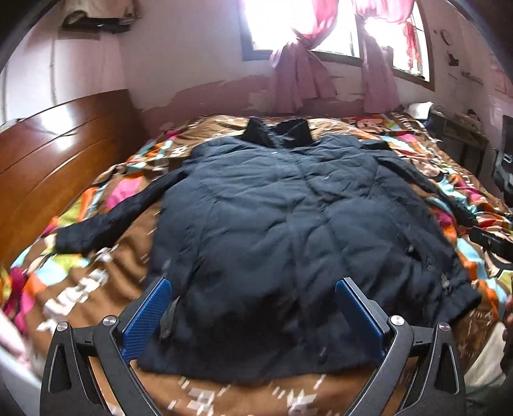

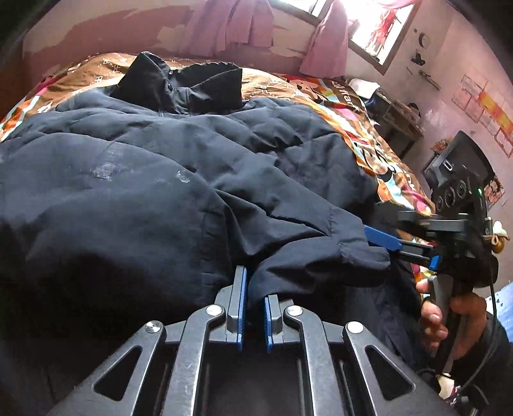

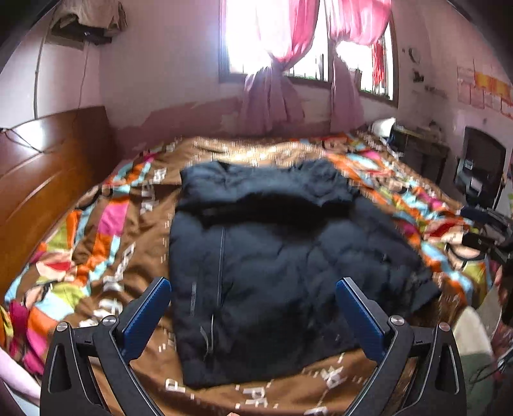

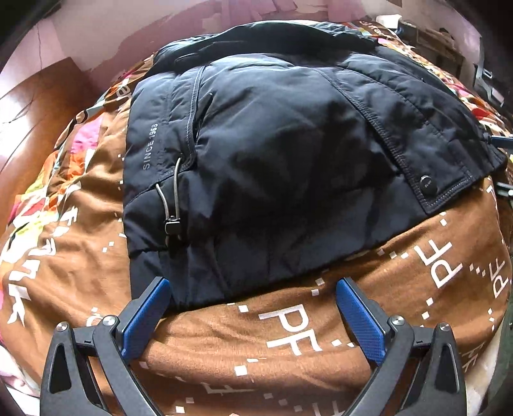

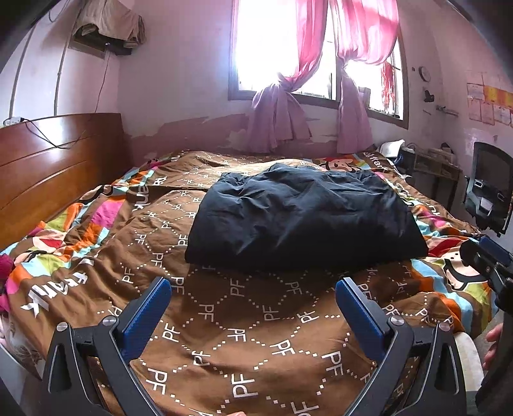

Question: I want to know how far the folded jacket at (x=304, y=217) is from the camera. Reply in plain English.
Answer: The camera is separated from the folded jacket at (x=304, y=217) by 343 mm.

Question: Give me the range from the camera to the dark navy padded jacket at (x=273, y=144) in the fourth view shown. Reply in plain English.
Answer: The dark navy padded jacket at (x=273, y=144) in the fourth view shown appears at a camera distance of 107 mm.

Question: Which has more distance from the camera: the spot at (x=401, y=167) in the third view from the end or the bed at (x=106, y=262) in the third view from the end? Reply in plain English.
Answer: Between the spot at (x=401, y=167) in the third view from the end and the bed at (x=106, y=262) in the third view from the end, the one that lies farther from the camera is the spot at (x=401, y=167) in the third view from the end.

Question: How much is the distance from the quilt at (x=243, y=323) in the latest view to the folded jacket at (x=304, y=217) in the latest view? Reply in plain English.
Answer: distance from the quilt at (x=243, y=323) in the latest view to the folded jacket at (x=304, y=217) in the latest view is roughly 206 mm

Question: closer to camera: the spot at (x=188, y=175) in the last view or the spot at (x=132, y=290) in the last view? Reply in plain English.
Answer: Between the spot at (x=132, y=290) in the last view and the spot at (x=188, y=175) in the last view, the nearer to the camera turns out to be the spot at (x=132, y=290) in the last view.

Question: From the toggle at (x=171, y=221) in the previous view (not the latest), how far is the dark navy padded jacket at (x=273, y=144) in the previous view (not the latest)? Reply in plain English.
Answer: The estimated distance from the dark navy padded jacket at (x=273, y=144) in the previous view (not the latest) to the toggle at (x=171, y=221) in the previous view (not the latest) is 74 mm.

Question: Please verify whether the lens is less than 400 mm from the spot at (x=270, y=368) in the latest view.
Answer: Yes.

